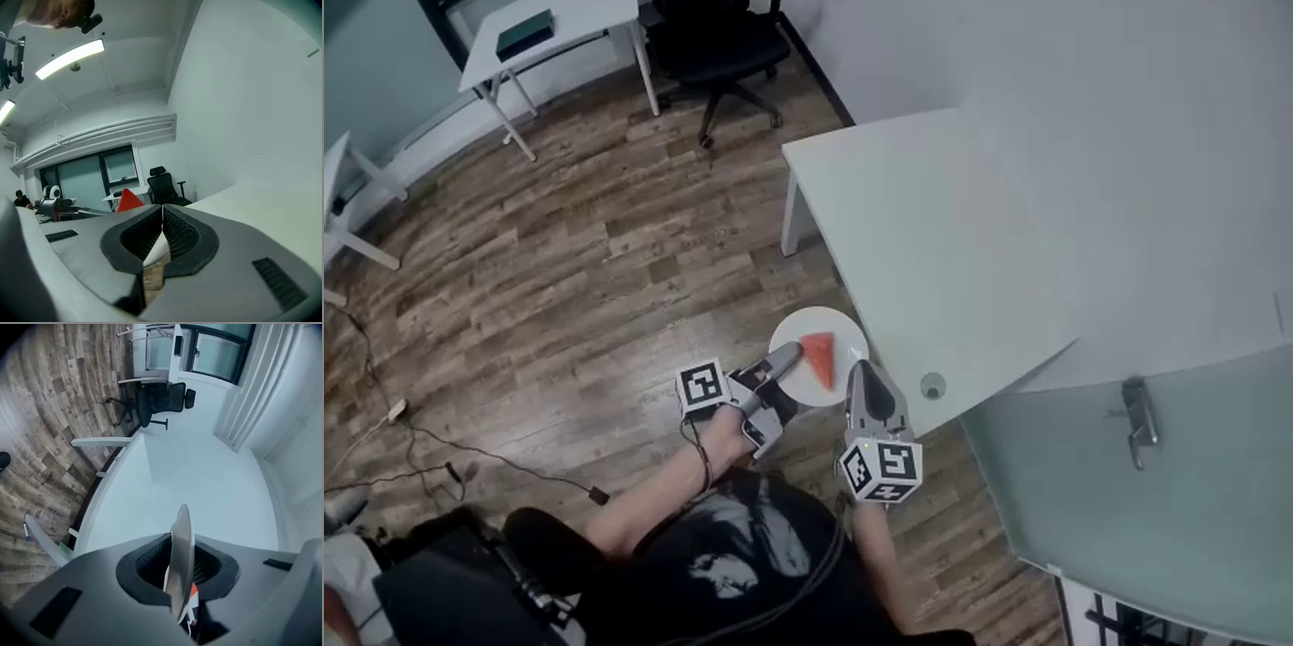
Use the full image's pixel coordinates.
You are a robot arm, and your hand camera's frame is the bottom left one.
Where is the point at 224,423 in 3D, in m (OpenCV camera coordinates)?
(1.175, -1.202, 1.366)

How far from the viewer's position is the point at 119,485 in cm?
42.7

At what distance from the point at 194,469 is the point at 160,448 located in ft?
2.038

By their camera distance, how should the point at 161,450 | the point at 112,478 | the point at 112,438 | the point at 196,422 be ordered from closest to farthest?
the point at 112,478
the point at 112,438
the point at 161,450
the point at 196,422

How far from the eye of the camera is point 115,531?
425 millimetres

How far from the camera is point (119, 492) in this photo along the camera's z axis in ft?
1.414

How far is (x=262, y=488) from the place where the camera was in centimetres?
94.5

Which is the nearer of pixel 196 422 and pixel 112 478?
pixel 112 478

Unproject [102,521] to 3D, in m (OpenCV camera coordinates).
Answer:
(-0.229, 0.141, 0.335)

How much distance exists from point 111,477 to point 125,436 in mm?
1513

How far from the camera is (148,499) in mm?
946

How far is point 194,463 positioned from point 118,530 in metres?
1.131

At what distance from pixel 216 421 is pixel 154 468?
150.7cm

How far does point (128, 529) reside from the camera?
0.567 metres

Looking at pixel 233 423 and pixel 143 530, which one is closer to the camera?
pixel 143 530

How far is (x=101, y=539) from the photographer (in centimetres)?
32.7

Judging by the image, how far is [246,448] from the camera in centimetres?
141.9
